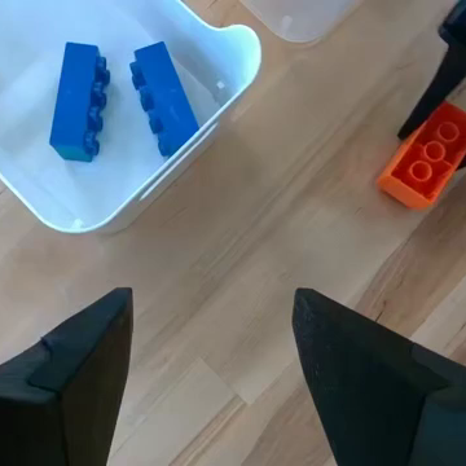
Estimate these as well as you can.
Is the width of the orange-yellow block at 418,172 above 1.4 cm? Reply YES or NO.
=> YES.
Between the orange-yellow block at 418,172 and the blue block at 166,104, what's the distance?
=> 16.2 cm.
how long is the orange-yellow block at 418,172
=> 6.4 cm.
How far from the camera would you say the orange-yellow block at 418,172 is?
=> 25.9 cm.
